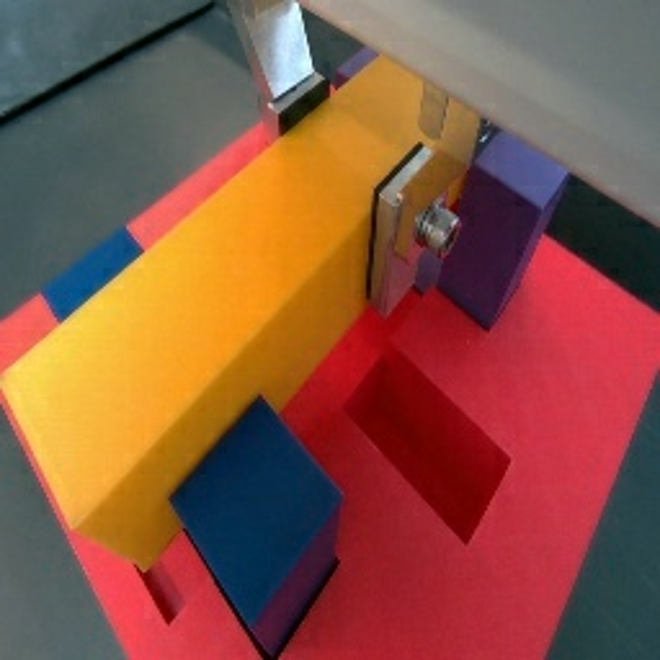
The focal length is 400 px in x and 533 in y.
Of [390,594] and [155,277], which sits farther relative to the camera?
[390,594]

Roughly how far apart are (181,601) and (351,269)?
10.8cm

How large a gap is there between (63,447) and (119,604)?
0.241 feet

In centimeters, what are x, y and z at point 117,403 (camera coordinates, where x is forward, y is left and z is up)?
(8.7, 4.5, -1.2)

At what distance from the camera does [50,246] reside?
0.911 ft

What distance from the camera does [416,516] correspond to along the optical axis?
148 millimetres

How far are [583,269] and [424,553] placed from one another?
13.9cm

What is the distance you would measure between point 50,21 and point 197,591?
397 millimetres

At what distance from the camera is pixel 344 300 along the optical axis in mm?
125

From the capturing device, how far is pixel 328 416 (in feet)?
0.57

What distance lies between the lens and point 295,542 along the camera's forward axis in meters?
0.09

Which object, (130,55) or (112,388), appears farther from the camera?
(130,55)

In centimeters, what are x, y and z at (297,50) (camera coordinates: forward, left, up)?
(12.6, 0.8, 6.6)

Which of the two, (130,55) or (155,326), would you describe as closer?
(155,326)

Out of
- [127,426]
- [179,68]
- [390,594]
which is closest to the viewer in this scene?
[127,426]

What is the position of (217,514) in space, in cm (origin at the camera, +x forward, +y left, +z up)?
(9.5, 2.5, -3.3)

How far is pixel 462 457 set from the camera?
0.594 feet

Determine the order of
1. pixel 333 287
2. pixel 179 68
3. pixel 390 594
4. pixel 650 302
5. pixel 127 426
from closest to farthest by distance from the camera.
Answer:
1. pixel 127 426
2. pixel 333 287
3. pixel 390 594
4. pixel 650 302
5. pixel 179 68

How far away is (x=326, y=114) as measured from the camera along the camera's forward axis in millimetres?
131

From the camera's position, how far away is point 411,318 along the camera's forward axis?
0.615 feet

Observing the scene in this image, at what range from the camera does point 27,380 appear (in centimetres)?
8.9

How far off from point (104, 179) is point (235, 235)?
0.842 ft

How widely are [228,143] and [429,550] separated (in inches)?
10.99
